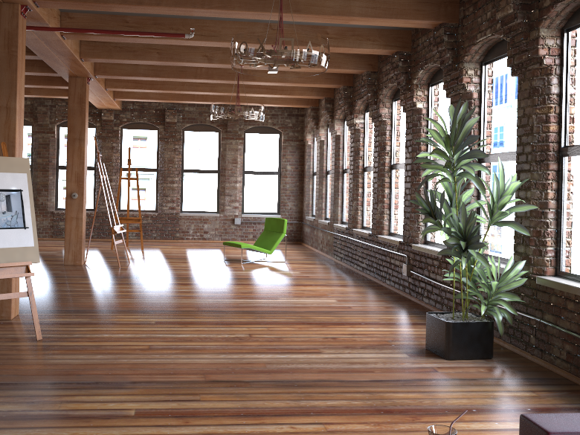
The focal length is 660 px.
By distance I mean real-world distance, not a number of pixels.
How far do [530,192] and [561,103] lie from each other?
0.75m

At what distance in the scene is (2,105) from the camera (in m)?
6.22

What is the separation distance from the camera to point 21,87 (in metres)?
6.38

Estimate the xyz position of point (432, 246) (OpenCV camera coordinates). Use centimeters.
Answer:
(172, 35, 809)

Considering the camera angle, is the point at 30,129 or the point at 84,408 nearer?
the point at 84,408

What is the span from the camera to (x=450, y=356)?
213 inches

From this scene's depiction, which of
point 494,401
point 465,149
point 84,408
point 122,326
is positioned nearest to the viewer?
point 84,408

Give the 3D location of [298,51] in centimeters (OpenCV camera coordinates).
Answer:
(6, -125, 493)

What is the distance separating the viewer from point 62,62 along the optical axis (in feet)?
30.3

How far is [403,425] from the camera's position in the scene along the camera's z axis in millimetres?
3886

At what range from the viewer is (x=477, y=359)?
17.9 ft

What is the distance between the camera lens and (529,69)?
5.59m

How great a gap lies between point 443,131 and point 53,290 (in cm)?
530

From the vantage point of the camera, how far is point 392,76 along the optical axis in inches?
357

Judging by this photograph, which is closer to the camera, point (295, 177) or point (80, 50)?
point (80, 50)

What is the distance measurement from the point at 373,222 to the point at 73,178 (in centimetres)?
488

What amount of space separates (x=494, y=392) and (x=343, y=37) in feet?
16.5

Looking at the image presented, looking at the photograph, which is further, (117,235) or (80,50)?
(117,235)

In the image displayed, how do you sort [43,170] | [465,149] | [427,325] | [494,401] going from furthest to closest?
[43,170], [427,325], [465,149], [494,401]

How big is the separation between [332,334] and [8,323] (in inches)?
121

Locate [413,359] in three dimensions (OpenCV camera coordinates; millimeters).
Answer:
(984, 1136, 5400)

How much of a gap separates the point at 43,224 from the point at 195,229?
353cm

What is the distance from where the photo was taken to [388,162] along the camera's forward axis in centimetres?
977
